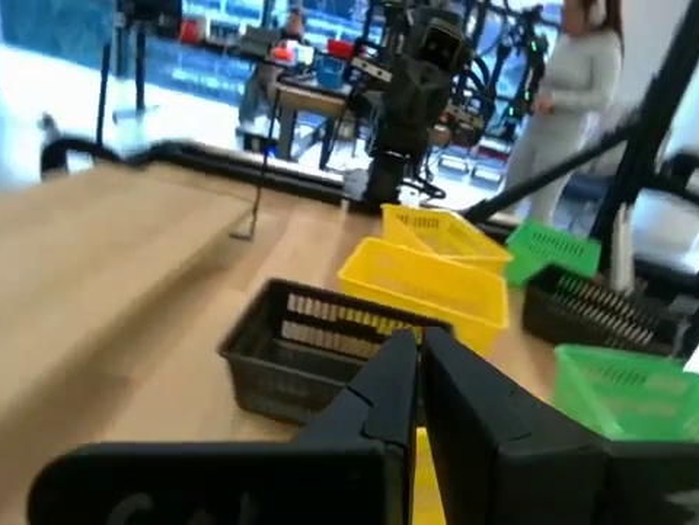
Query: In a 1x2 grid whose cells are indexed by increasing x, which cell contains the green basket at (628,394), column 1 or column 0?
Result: column 1
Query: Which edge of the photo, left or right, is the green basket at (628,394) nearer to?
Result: right
